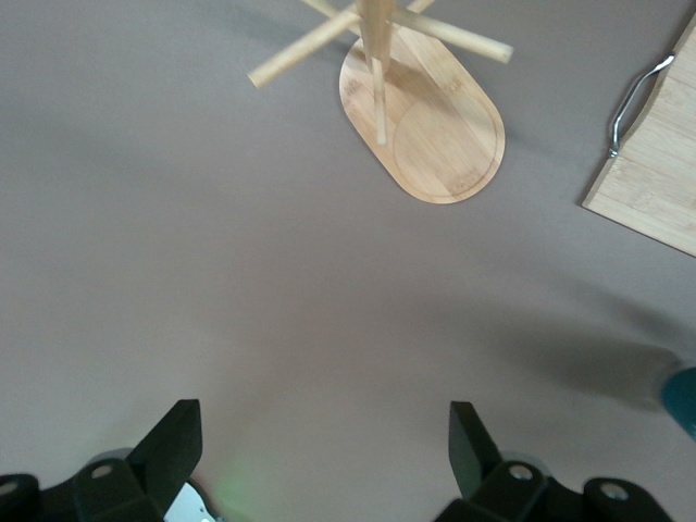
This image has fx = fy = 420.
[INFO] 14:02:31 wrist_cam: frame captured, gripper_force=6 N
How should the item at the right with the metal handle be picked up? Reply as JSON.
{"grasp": "metal handle", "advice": "close the gripper around the handle and lift slowly, keeping it level"}
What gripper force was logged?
6 N
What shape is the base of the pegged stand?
An elongated oval with rounded ends
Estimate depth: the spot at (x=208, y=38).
The range from the camera to the spot at (x=208, y=38) is 48.5 centimetres.
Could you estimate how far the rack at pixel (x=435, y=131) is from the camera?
The range from the camera to the rack at pixel (x=435, y=131) is 48.7 centimetres.
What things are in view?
A wooden stand with pegs, a wooden board or tray with a metal handle, a teal object, and black gripper parts
